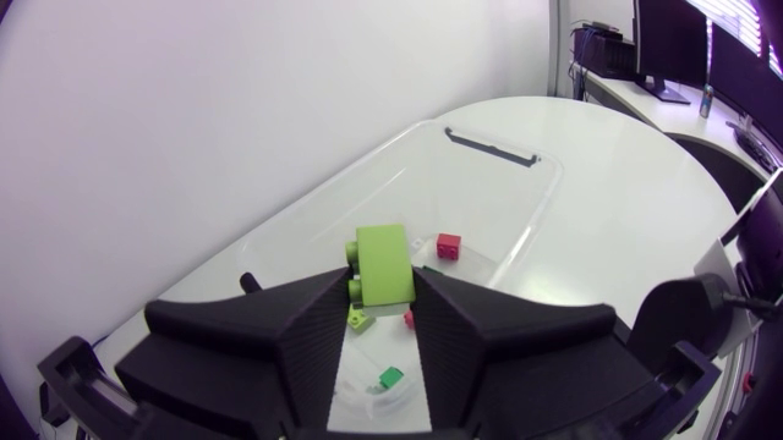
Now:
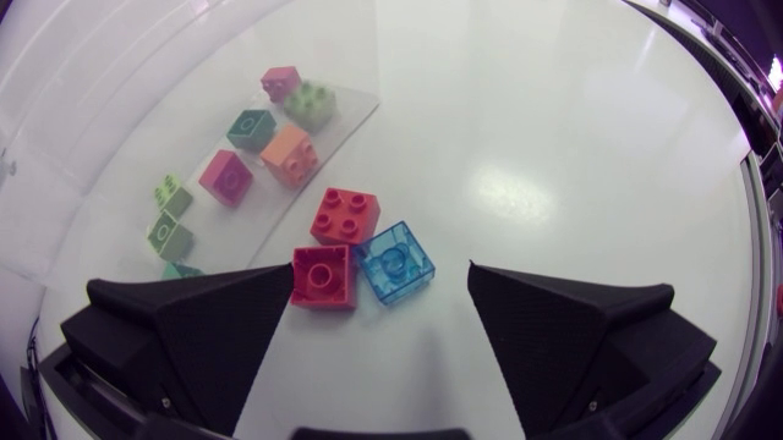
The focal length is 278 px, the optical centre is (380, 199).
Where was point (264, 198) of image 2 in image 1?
hidden
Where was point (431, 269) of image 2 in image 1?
hidden
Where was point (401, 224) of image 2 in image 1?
hidden
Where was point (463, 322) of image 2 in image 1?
hidden
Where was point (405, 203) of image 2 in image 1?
hidden
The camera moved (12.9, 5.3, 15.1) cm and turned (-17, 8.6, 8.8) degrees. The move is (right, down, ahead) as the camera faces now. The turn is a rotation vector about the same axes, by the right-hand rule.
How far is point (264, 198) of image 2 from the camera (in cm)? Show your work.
Match in image 1: hidden, so can't triangulate
Estimated depth ~ 16.2 cm
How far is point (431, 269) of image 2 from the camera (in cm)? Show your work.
Match in image 1: hidden, so can't triangulate
Estimated depth ~ 12.9 cm
